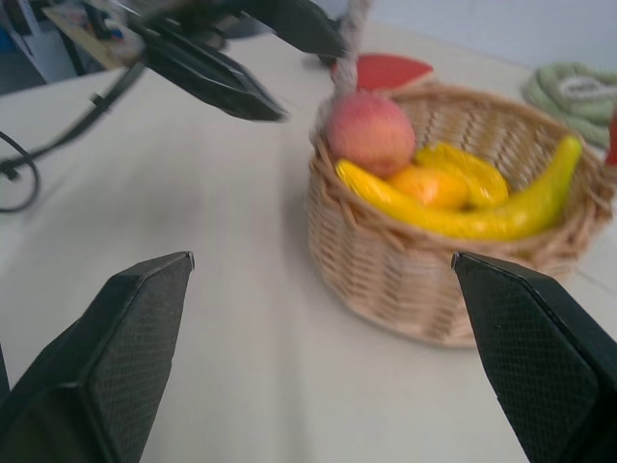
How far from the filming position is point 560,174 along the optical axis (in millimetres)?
248

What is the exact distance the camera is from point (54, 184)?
36.5 cm

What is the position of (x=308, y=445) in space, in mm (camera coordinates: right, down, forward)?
(3, 116, 204)

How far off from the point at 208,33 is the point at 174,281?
0.542 ft

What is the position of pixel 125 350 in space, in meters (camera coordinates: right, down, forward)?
(-0.030, 0.020, 0.064)

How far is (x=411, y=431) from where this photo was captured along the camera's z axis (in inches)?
8.06

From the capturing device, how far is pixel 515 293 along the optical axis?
74mm

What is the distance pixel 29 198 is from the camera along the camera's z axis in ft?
1.153

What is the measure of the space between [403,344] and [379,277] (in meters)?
0.049

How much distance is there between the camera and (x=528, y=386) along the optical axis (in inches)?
2.73

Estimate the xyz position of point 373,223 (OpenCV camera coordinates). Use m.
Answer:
(0.037, -0.004, 0.199)

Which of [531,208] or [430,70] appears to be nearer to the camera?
[531,208]

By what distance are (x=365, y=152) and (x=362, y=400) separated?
0.157m

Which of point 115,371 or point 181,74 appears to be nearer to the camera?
point 115,371

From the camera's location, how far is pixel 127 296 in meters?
0.069

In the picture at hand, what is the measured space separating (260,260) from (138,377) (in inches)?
8.88

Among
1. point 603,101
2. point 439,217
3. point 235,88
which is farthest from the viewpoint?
point 603,101

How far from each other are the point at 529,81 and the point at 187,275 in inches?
25.44

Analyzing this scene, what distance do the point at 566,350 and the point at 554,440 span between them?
0.016m

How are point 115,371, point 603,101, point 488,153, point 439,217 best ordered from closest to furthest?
point 115,371
point 439,217
point 488,153
point 603,101

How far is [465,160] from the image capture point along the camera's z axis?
312 mm

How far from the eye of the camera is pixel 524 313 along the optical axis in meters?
0.071
